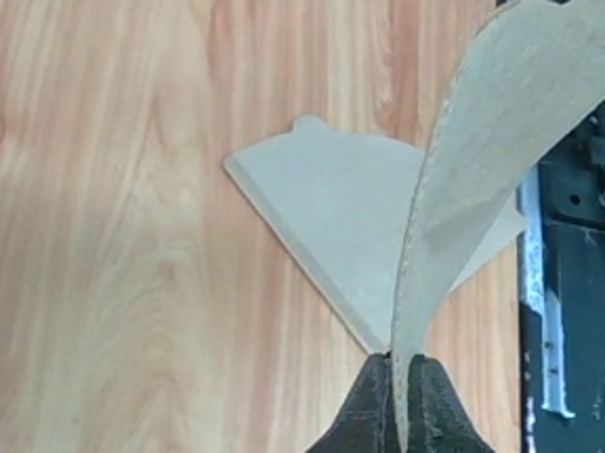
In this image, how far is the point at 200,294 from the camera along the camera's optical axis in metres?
0.401

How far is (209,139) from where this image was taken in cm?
43.4

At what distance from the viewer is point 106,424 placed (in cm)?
36.9

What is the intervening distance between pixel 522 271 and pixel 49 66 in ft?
0.799

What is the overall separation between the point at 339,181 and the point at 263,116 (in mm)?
48

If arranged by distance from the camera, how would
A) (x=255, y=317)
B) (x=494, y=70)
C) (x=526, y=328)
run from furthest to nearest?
(x=526, y=328) > (x=255, y=317) > (x=494, y=70)

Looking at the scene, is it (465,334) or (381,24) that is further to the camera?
(381,24)

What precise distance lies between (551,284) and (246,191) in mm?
160

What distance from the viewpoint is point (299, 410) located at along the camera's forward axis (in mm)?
392

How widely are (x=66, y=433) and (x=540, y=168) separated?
0.269 meters

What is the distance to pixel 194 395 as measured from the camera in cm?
38.3

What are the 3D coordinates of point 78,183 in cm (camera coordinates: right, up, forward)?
(-9.5, 1.8, 40.7)

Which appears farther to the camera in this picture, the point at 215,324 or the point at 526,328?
the point at 526,328

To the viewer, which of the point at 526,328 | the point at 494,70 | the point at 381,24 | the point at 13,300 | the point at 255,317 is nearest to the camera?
the point at 494,70

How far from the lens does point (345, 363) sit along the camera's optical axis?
40.6 cm

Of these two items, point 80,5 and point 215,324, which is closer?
point 215,324

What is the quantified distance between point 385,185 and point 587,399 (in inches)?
5.69

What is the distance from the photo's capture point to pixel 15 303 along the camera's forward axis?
14.91 inches

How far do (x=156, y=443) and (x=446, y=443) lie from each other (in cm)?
28.6

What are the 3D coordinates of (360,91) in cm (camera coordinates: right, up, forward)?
(3.1, 6.9, 46.8)

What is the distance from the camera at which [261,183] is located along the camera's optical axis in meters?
0.429

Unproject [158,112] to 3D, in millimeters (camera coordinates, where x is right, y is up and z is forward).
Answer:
(-65, 52, 432)

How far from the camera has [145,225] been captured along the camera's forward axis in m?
0.407
